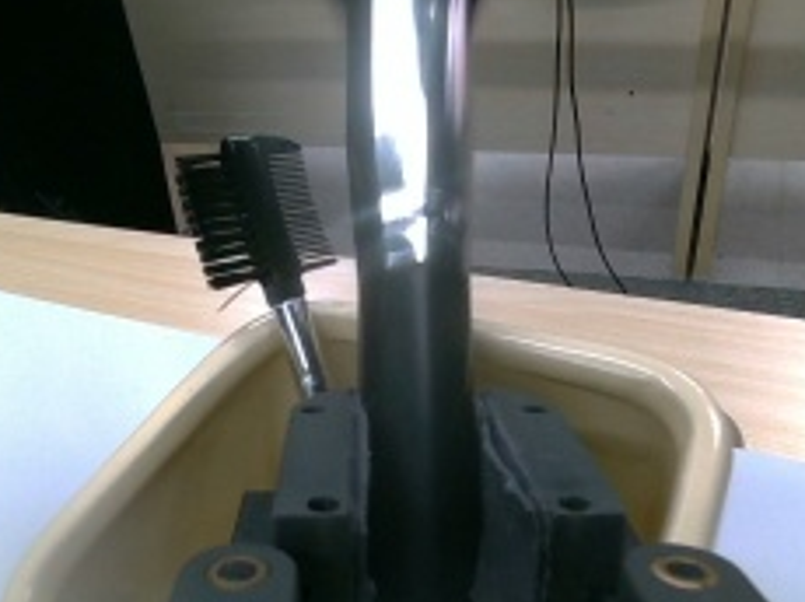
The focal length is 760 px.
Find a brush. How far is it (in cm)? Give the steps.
Position in the image: (243, 183)
Opposite edges: (212, 284), (329, 246)
Size in pixels = sqrt((329 - 212)^2 + (284 - 246)^2) = 123 px
Real size ≈ 2.1 cm
Distance = focal length * real size / size in pixels = 760 * 2.1 / 123 = 13.0 cm
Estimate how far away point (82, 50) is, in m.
1.12
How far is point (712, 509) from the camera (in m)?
0.09
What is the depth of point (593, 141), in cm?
131.0
